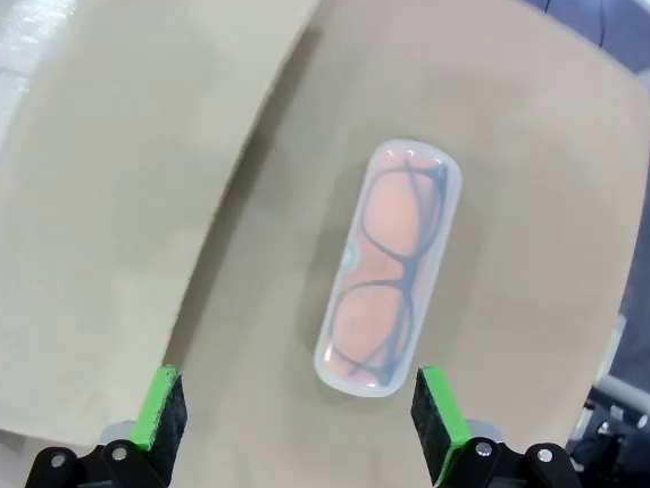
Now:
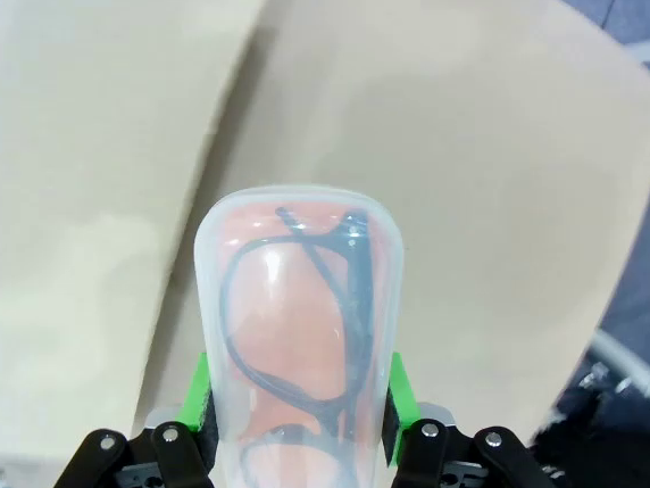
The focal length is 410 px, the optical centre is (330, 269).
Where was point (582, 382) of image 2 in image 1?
[601, 429]
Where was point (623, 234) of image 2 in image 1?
[632, 209]
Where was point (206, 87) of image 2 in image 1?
[270, 55]
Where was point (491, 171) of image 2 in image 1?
[510, 148]
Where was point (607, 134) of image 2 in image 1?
[603, 119]
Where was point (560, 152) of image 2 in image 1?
[566, 134]
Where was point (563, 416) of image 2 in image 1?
[582, 468]
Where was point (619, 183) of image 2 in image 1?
[621, 162]
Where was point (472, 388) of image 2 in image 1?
[515, 367]
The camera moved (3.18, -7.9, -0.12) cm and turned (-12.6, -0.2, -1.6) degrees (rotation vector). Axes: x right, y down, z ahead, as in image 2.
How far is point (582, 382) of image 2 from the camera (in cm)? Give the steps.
In image 1: (601, 429)
Lens distortion: too large to triangulate
Estimated depth ≈ 137.9 cm
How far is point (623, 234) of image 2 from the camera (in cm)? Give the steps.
In image 1: (632, 209)
Lens distortion: too large to triangulate
Estimated depth ≈ 27.2 cm
